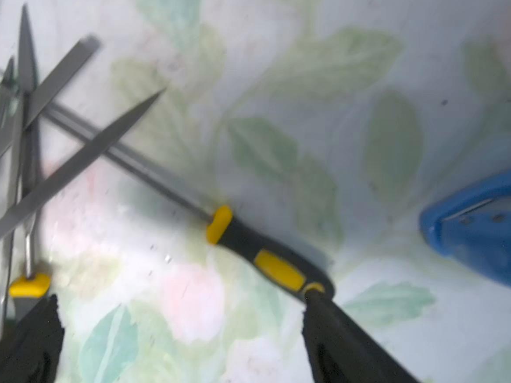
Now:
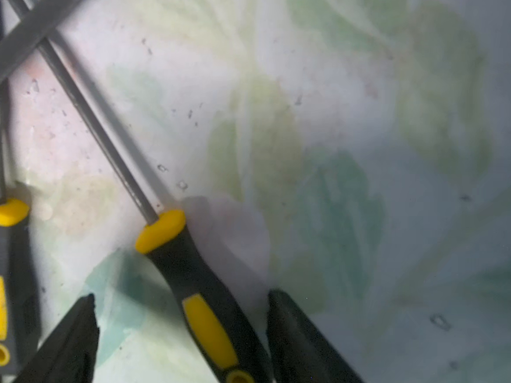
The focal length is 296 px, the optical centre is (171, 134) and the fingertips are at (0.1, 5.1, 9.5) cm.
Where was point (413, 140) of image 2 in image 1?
[304, 231]
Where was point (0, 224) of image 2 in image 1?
[34, 295]
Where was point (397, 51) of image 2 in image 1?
[293, 181]
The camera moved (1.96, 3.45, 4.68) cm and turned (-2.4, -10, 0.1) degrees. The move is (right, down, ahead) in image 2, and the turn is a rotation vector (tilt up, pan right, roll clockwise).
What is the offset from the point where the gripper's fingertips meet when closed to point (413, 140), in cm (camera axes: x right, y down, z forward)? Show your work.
In image 1: (304, 231)
Lens distortion: small, but non-square pixels can throw off triangulation
Estimated depth ≈ 7.9 cm
Right of the camera = (x - centre x) · depth / focal length = (413 - 171) · 7.9 / 296 = 6.5 cm
Down from the camera = (y - centre y) · depth / focal length = (140 - 134) · 7.9 / 296 = 0.2 cm
Offset = (right, down, depth) - fingertips = (6.5, 0.2, 7.9) - (0.1, 5.1, 9.5) = (6.4, -4.9, -1.6) cm
Between the fingers? no
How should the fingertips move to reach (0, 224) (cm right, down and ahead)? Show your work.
In image 1: (34, 295)
Lens distortion: small
Without the rotation = (34, 295) rotated by (2.4, 10, -0.1) degrees = (95, 270)
Disparity in x = 95 - 0 = 95 px
Pixels from centre = 95 - 171 = -76 px
Depth = (focal length · move right - pixels from centre · move ahead) / disparity = (296 · 1.96 - (-76) · 4.68) / 95 = (580.16 - (-355.68)) / 95 = 935.84 / 95 = 9.9 cm
Right of the camera ≈ -5.7 cm
Down from the camera ≈ 2.8 cm
Offset = (right, down, depth) - fingertips = (-5.7, 2.8, 9.9) - (0.1, 5.1, 9.5) = (-5.8, -2.3, 0.4) cm
Between the fingers? no
